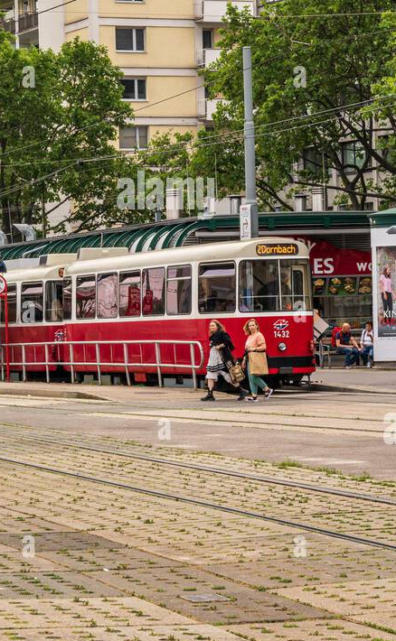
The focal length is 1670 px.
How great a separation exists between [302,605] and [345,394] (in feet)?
78.3

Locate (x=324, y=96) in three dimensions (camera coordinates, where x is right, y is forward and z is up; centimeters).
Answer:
(392, 5174, 698)

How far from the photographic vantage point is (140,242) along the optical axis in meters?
42.4

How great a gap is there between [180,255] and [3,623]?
27255 millimetres

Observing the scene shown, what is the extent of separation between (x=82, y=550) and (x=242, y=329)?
2314 centimetres

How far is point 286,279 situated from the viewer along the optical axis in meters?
34.5

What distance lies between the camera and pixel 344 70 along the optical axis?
5143 cm

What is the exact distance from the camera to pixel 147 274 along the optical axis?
37.4 metres

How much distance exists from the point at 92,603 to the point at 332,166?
45672mm

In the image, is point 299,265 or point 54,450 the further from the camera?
point 299,265

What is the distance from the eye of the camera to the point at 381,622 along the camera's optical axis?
8.69 meters

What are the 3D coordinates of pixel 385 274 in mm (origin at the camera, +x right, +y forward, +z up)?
(4157, 37115, 1014)

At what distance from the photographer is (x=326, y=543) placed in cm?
1169

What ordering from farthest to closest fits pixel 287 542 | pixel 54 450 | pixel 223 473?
pixel 54 450
pixel 223 473
pixel 287 542

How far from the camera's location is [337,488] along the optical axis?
15184 millimetres

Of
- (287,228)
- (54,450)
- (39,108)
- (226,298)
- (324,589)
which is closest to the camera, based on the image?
(324,589)

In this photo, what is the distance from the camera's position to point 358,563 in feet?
35.3

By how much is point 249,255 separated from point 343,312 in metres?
18.9

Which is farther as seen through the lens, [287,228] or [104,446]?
[287,228]

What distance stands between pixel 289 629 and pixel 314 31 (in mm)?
43783

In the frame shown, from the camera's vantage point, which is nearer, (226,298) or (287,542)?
(287,542)

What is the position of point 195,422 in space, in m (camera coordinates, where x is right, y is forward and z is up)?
(-0.04, 25.19, -1.54)

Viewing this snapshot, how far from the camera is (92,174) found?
213 ft
